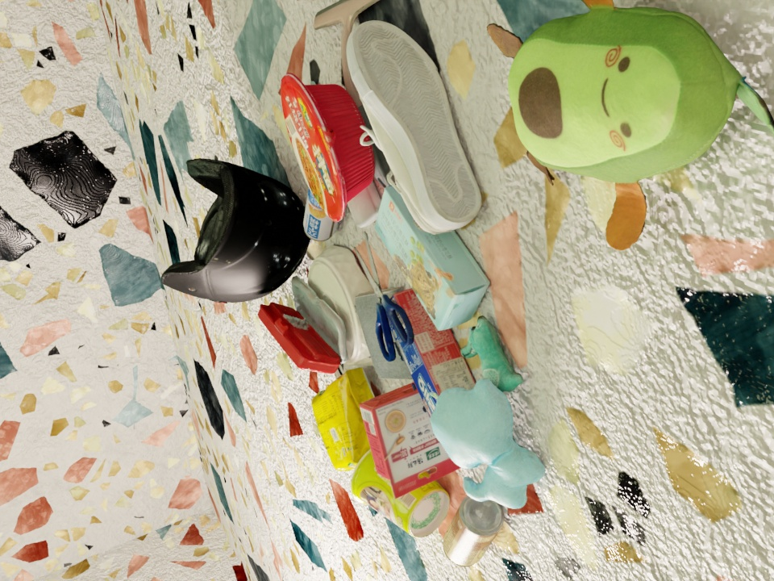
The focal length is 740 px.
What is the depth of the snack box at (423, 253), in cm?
87.5
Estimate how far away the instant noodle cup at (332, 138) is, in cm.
94.4
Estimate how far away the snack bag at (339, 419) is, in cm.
126.2
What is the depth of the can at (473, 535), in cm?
97.4
